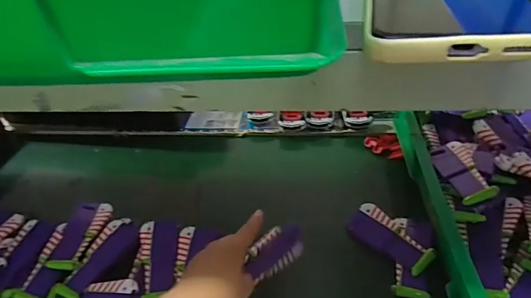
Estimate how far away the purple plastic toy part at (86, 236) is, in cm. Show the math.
Opposite edges: (101, 203), (54, 269)
True size ≈ 11.7 cm
Size in pixels = √((101 − 54)² + (269 − 203)²) = 81 px
Focal length ≈ 390 px
Distance = focal length × true size ÷ size in pixels = 390 × 11.7 ÷ 81 = 56.3 cm
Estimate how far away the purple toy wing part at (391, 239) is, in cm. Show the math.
Opposite edges: (358, 208), (434, 258)
True size ≈ 12.2 cm
Size in pixels = √((434 − 358)² + (258 − 208)²) = 91 px
Distance = focal length × true size ÷ size in pixels = 390 × 12.2 ÷ 91 = 52.3 cm
